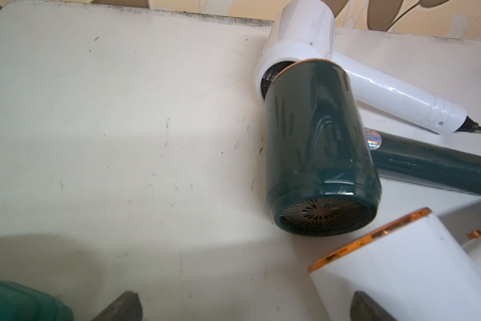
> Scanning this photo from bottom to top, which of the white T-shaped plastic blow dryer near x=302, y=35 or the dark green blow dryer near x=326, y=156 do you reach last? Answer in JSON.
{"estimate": "the white T-shaped plastic blow dryer"}
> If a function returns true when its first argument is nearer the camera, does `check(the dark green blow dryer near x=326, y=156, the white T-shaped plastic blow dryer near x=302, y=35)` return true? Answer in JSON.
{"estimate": "yes"}
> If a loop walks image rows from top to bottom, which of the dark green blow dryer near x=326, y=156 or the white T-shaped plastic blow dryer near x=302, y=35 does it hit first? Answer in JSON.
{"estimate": "the white T-shaped plastic blow dryer"}
